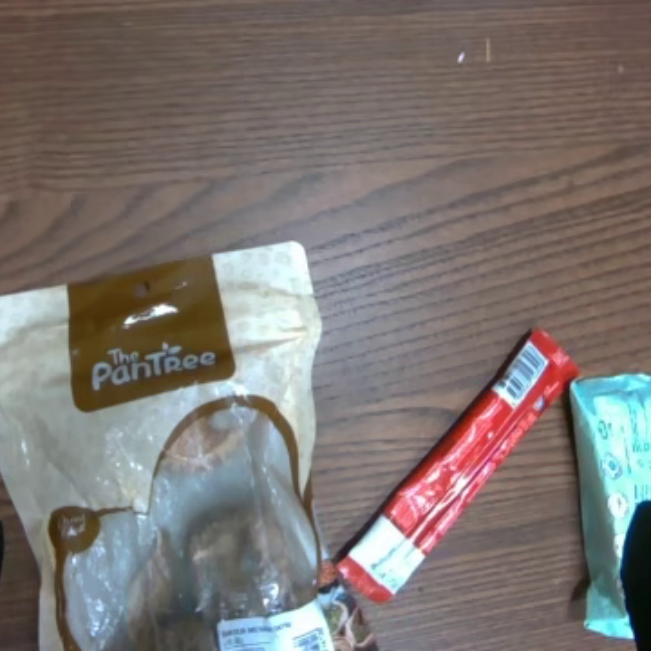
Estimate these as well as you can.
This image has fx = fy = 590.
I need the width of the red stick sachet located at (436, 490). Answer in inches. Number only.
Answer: 1.2
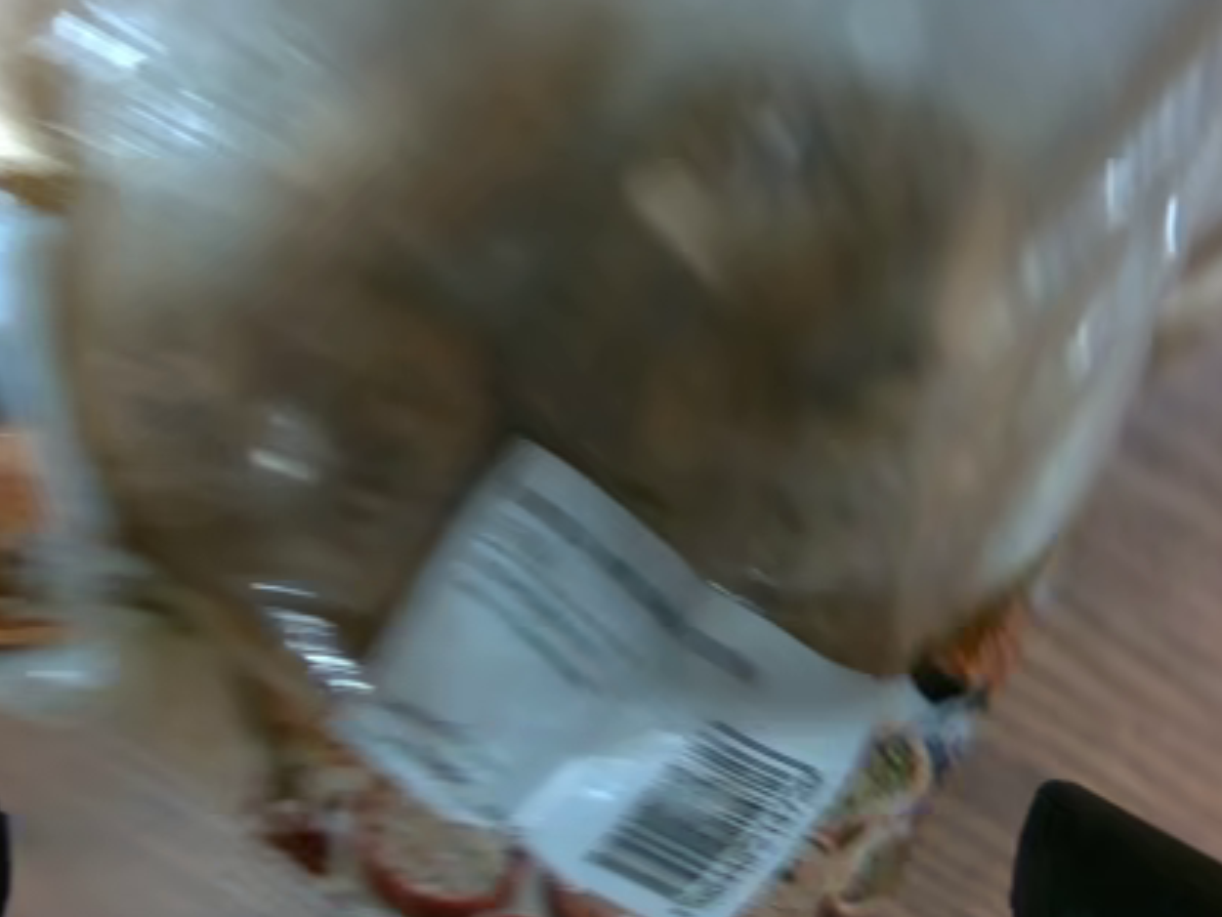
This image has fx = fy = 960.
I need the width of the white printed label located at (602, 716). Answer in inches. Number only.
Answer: 1.9
